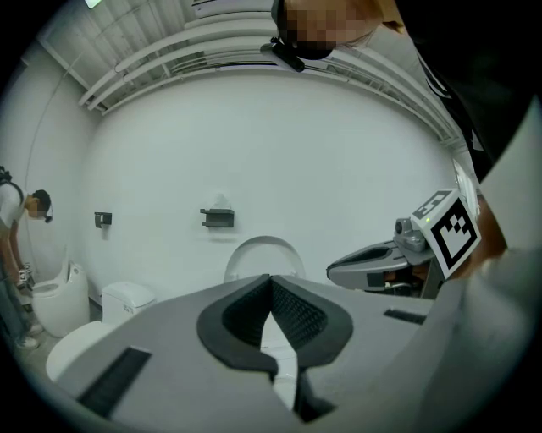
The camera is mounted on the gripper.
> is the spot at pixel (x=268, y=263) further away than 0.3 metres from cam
Yes
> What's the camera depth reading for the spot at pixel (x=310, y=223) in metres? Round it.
~0.79 metres
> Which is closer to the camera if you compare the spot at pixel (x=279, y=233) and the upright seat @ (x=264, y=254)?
The upright seat @ (x=264, y=254)
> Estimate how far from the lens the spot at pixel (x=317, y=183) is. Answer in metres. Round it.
~0.82 metres
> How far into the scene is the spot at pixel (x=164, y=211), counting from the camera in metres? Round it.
~0.74 metres
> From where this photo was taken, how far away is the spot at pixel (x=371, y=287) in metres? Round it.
~0.12 metres
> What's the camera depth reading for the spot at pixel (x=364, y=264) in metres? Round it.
~0.14 metres
